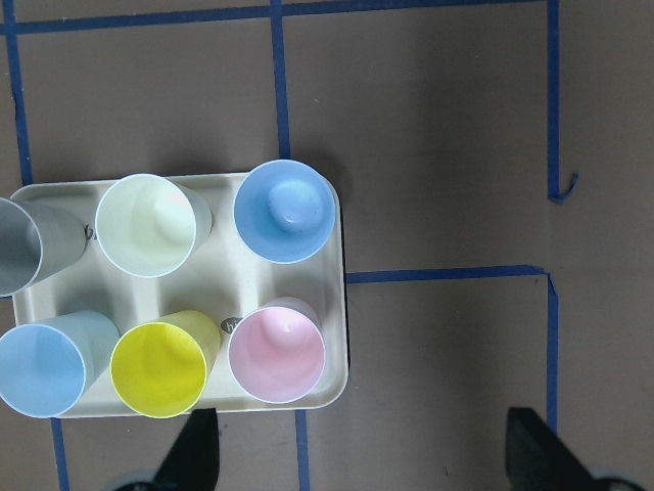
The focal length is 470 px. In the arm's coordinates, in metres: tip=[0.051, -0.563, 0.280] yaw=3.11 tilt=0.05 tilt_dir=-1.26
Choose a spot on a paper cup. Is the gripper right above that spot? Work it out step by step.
Paper cup: pixel (165, 358)
Going straight down, the gripper lands at: (350, 289)
Gap right in the picture ≈ -0.168 m
Gap up in the picture ≈ -0.056 m
Picture right, in the arm's axes = (cos(yaw), sin(yaw)) = (cos(3.11), sin(3.11)) = (-1.000, 0.032)
Picture up, in the arm's axes = (-sin(yaw), cos(yaw)) = (-0.032, -1.000)
Move = gap right × picture right + gap up × picture up = -0.168 × (-1.000, 0.032) + (-0.056) × (-0.032, -1.000) = (0.170, 0.051) m
Goal = tip + move = (0.051, -0.563) + (0.170, 0.051) = (0.221, -0.512) m
Length of the move = √(0.170² + 0.051²) = 0.177 m
Lined up (within 0.02 m)? 0.177 ≥ 0.02, so no
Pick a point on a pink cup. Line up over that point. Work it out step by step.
Pink cup: pixel (276, 352)
Going straight down, the gripper lands at: (350, 289)
Gap right in the picture ≈ -0.070 m
Gap up in the picture ≈ -0.056 m
Picture right, in the arm's axes = (cos(yaw), sin(yaw)) = (cos(3.11), sin(3.11)) = (-1.000, 0.032)
Picture up, in the arm's axes = (-sin(yaw), cos(yaw)) = (-0.032, -1.000)
Move = gap right × picture right + gap up × picture up = -0.070 × (-1.000, 0.032) + (-0.056) × (-0.032, -1.000) = (0.072, 0.054) m
Goal = tip + move = (0.051, -0.563) + (0.072, 0.054) = (0.123, -0.509) m
Length of the move = √(0.072² + 0.054²) = 0.090 m
Lined up before the move (within 0.02 m)? 0.090 ≥ 0.02, so no
